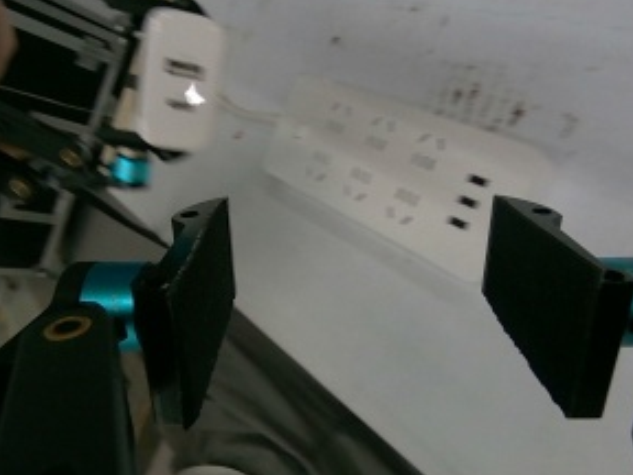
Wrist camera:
Which one is more in the foreground, point (625,370) or point (308,133)? Answer in JSON.
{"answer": "point (625,370)"}
Need the farther of point (170,130) and point (161,223) from the camera. Answer in JSON.
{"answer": "point (161,223)"}
the depth at point (482,355) in inches? Answer in JSON.
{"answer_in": 12.0}
What depth would a depth sensor at the camera report for point (592,93) in inches? Answer in JSON.
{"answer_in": 11.1}
Estimate depth: point (456,399). Use inches. Answer in JSON.
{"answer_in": 12.3}
